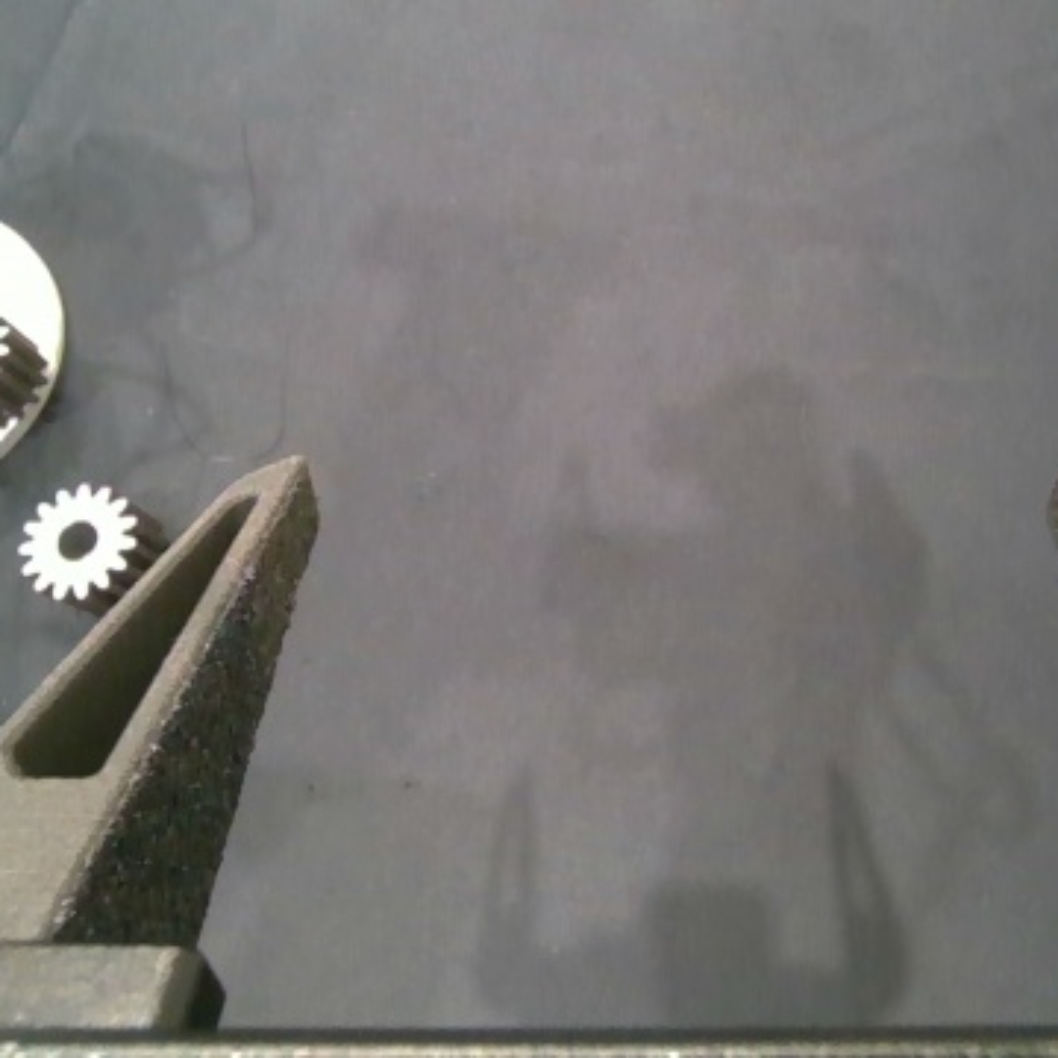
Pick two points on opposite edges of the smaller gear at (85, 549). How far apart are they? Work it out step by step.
True span ~ 4.0 cm
Edge pixels: (53, 595), (123, 496)
Span in the image = sqrt((123 - 53)**2 + (595 - 496)**2) = 121 px
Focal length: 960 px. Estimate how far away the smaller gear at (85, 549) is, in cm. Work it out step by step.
Depth = focal length * true span / span in the image = 960 * 4.0 / 121 = 31.7 cm
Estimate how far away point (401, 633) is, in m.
0.34
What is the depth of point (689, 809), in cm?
31.5
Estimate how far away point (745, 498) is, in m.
0.35
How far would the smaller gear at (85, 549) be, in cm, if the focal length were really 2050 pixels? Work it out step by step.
Depth = focal length * true span / span in the image = 2050 * 4.0 / 121 = 67.8 cm
